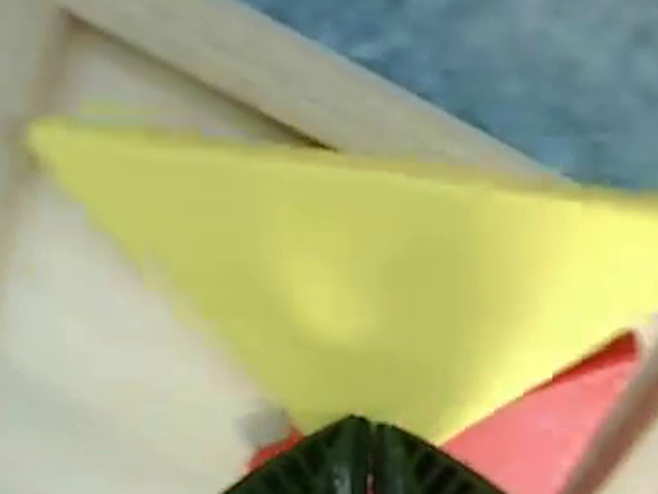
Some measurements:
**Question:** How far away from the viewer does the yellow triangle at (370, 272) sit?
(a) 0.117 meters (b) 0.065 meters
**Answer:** a

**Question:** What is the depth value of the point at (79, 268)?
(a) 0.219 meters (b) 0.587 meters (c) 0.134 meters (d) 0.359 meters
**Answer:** c

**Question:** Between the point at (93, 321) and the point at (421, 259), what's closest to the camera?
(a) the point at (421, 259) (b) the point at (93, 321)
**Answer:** a

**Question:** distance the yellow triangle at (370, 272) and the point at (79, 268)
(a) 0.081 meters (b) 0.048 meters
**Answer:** b

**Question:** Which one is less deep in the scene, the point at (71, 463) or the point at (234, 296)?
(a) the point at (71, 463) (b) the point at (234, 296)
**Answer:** b

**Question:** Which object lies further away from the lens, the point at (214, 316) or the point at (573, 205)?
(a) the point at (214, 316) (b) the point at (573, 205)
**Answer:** a

